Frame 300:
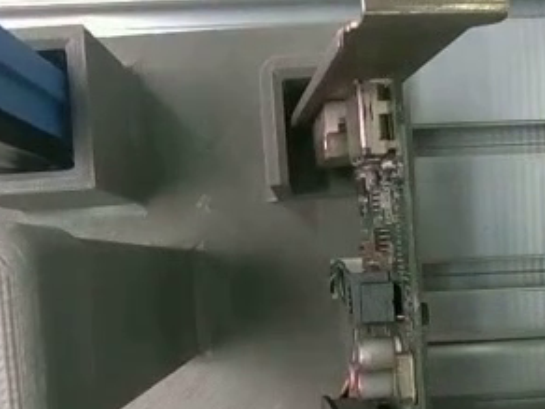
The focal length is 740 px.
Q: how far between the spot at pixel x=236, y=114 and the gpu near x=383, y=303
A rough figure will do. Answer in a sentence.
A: I'd say 94 mm.
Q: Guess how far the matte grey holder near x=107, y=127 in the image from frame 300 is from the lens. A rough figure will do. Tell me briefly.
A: 185 mm, roughly.
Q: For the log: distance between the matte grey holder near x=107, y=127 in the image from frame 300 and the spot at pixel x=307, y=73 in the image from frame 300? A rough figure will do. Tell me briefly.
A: About 50 mm.
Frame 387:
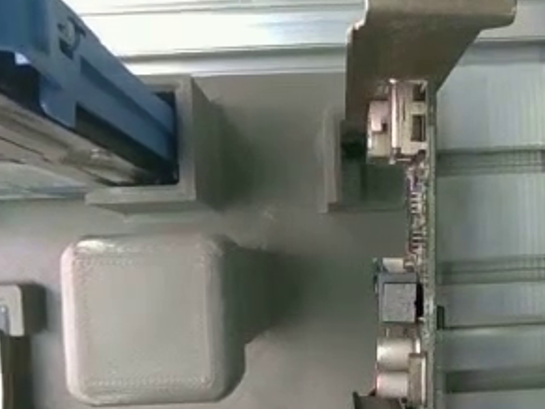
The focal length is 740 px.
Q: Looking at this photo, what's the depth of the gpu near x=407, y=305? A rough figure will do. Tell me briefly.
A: Somewhere near 142 mm.
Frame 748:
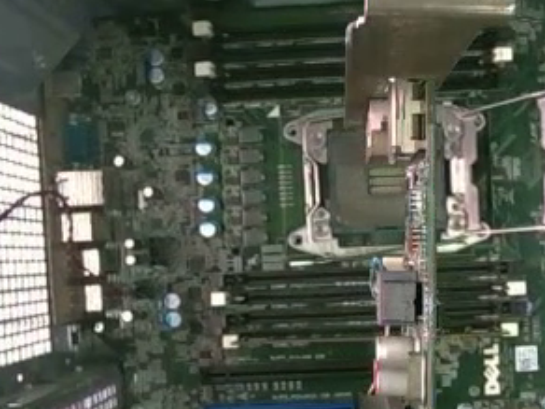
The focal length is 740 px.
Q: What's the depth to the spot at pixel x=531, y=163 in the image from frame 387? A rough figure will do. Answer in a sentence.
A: It's 264 mm away.
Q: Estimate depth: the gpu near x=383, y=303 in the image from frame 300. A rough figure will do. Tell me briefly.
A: Around 138 mm.
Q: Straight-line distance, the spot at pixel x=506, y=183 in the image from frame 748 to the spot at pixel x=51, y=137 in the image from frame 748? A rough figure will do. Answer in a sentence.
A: That's roughly 227 mm.
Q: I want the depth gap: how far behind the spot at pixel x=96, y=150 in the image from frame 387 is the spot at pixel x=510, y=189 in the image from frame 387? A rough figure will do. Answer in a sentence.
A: Depth difference is 88 mm.
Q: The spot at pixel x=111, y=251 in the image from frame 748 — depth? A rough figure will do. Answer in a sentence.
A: It's about 390 mm away.
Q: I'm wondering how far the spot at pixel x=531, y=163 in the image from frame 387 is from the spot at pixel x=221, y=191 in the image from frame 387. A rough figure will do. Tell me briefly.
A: About 113 mm.
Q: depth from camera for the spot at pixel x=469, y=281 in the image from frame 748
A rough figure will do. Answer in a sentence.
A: It's 365 mm away.
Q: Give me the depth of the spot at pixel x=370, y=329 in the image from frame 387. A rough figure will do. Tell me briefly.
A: Roughly 259 mm from the viewpoint.
